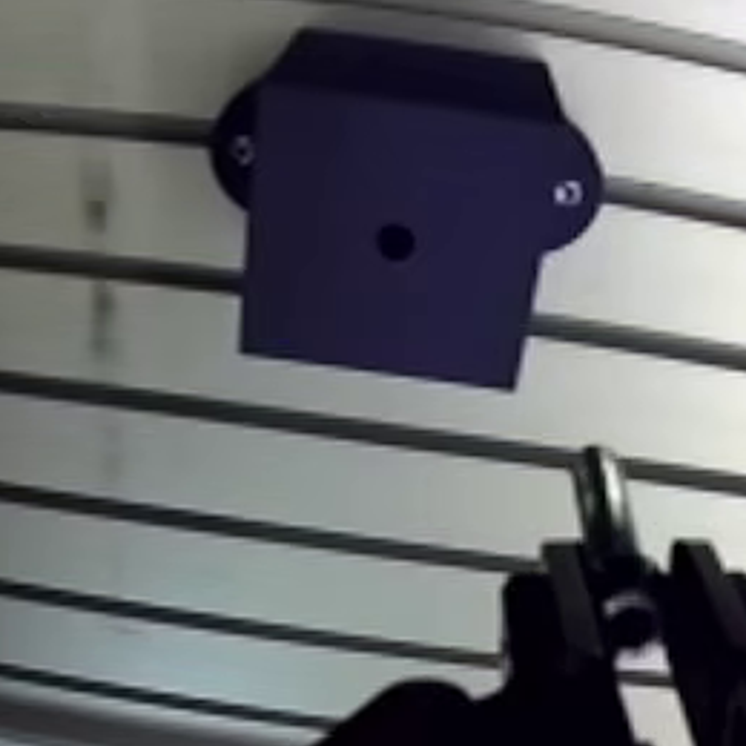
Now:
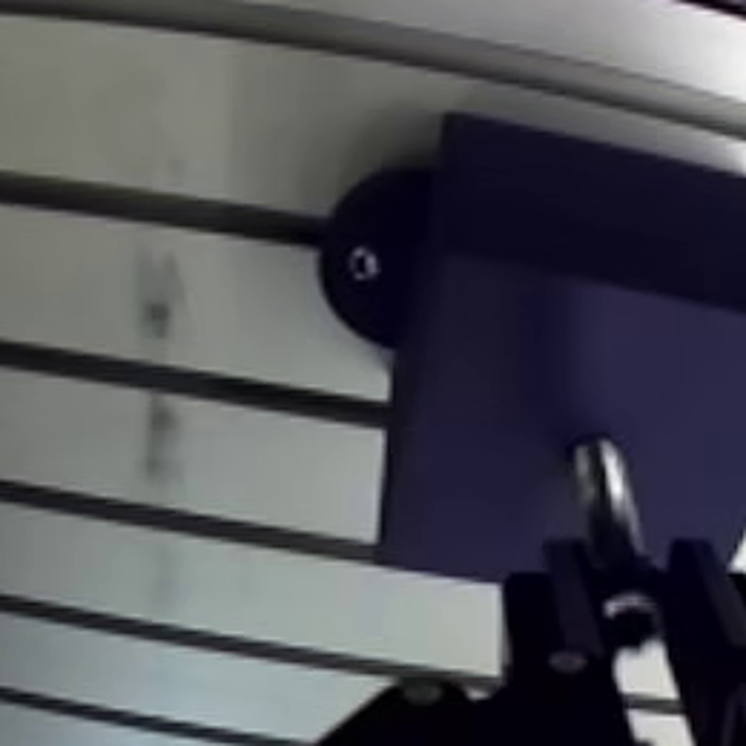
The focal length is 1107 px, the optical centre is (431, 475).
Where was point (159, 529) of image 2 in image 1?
[107, 406]
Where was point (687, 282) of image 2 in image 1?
[452, 103]
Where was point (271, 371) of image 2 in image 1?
[187, 254]
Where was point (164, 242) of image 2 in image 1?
[99, 150]
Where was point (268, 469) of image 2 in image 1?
[191, 343]
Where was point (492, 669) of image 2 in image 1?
[397, 533]
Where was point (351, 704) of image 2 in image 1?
[280, 576]
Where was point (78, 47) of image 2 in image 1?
[32, 1]
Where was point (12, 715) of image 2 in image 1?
out of view
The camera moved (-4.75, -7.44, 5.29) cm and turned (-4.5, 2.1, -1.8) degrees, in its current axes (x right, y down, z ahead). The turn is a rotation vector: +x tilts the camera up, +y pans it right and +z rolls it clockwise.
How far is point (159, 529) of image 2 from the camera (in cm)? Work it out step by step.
Match in image 1: (107, 406)
Lens distortion: too large to triangulate
Depth by eye: about 32.1 cm
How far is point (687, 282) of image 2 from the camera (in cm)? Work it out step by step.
Match in image 1: (452, 103)
Lens distortion: too large to triangulate
Depth by eye: about 19.5 cm
